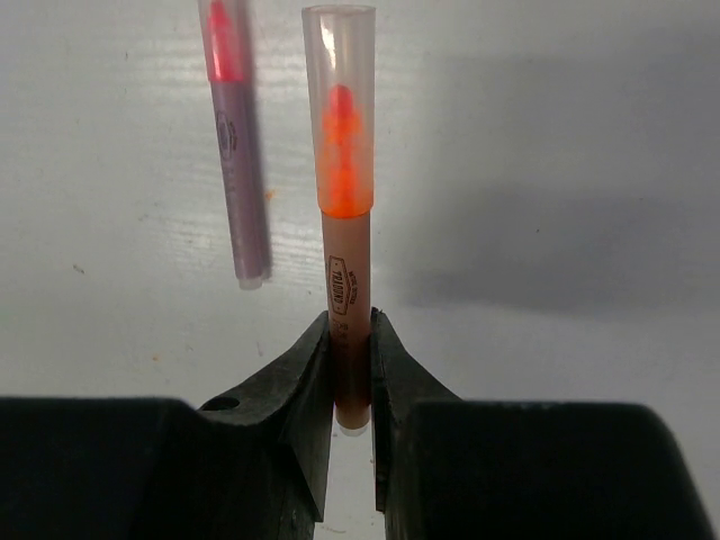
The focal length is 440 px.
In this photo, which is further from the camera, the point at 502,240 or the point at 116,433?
the point at 502,240

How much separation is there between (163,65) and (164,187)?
0.046 metres

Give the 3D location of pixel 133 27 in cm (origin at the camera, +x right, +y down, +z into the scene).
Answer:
(-8.5, -8.7, 15.8)

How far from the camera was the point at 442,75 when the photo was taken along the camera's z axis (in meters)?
0.145

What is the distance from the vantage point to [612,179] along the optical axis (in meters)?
0.148

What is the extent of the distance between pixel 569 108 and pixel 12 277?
0.255m

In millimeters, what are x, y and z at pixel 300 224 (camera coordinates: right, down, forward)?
(-27, -17, 175)

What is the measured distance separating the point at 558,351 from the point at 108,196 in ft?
0.646

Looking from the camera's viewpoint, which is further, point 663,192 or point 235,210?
point 235,210

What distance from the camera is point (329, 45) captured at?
3.04 inches

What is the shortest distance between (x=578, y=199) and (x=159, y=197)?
162 millimetres

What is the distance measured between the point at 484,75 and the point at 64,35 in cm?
15.4

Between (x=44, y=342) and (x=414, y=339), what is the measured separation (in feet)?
0.629

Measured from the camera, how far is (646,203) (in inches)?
5.85

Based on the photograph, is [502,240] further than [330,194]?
Yes

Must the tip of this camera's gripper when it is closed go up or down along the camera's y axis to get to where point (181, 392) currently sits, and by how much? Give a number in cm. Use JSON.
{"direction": "down", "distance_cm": 4.4}

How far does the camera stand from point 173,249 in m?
0.190

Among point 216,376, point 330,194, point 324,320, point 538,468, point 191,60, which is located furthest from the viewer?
point 216,376

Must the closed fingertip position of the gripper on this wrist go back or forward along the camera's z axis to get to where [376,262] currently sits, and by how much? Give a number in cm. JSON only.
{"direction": "forward", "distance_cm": 2.6}

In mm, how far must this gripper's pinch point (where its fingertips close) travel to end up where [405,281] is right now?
35

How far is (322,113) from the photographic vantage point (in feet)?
0.270

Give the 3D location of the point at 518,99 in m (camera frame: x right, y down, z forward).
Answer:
(0.049, -0.055, 0.144)

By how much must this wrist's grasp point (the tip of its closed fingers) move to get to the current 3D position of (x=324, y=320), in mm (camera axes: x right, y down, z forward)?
(-8, -3, -17)

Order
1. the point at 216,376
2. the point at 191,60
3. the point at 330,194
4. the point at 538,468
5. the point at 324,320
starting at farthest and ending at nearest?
the point at 216,376
the point at 191,60
the point at 324,320
the point at 330,194
the point at 538,468

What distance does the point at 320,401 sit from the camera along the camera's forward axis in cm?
10.0

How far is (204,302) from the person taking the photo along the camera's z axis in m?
0.198

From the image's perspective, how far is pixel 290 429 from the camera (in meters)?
0.067
